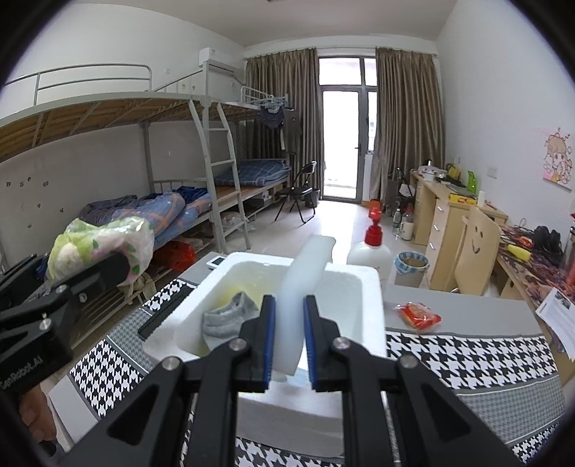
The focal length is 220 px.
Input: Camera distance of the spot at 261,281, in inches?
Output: Approximately 10.2 inches.
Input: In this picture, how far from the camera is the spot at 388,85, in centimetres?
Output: Approximately 259.3 centimetres.
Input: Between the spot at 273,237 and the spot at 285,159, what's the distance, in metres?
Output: Approximately 1.658 metres.
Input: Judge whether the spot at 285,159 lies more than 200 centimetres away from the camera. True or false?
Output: True.
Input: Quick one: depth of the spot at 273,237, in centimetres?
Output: Approximately 245.7 centimetres.
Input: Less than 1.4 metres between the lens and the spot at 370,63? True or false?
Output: False.
